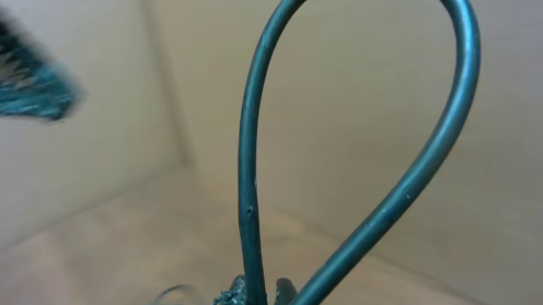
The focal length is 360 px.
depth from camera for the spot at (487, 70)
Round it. It's about 34 cm away.
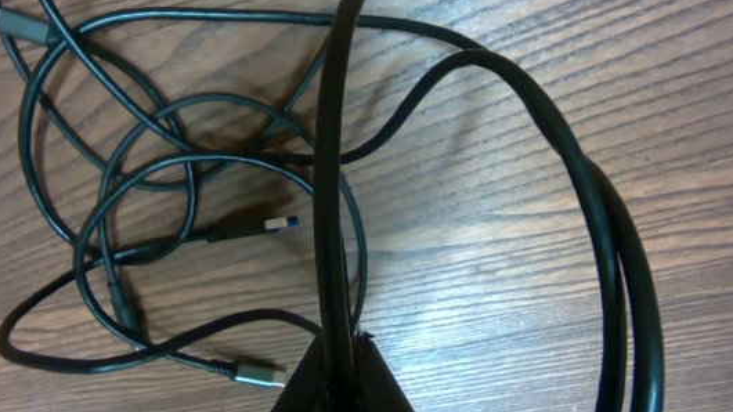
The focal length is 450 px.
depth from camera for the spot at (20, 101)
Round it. It's about 21 cm away.
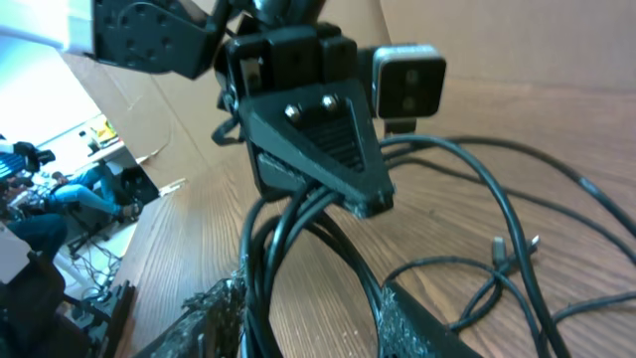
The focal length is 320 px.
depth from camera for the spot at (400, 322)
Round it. It's about 7 cm away.
